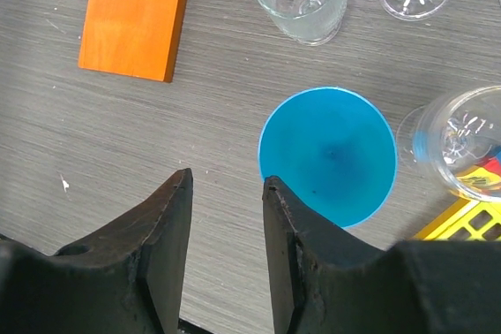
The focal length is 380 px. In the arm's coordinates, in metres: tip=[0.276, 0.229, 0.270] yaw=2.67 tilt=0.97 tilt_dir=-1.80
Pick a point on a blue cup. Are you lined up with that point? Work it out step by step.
Blue cup: pixel (328, 149)
Where the gripper would land if lowered vertically: (313, 168)
Error right in the image ≈ 0.024 m
Error up in the image ≈ 0.017 m
Image right, in the arm's axes = (cos(yaw), sin(yaw)) = (cos(2.67), sin(2.67)) = (-0.891, 0.454)
Image up, in the arm's axes = (-sin(yaw), cos(yaw)) = (-0.454, -0.891)
Move = error right × image right + error up × image up = 0.024 × (-0.891, 0.454) + 0.017 × (-0.454, -0.891) = (-0.029, -0.004) m
Target = tip + move = (0.276, 0.229) + (-0.029, -0.004) = (0.247, 0.225) m
Distance to move = √((-0.029)² + (-0.004)²) = 0.029 m
Lined up (within 0.02 m)? 0.029 ≥ 0.02, so no
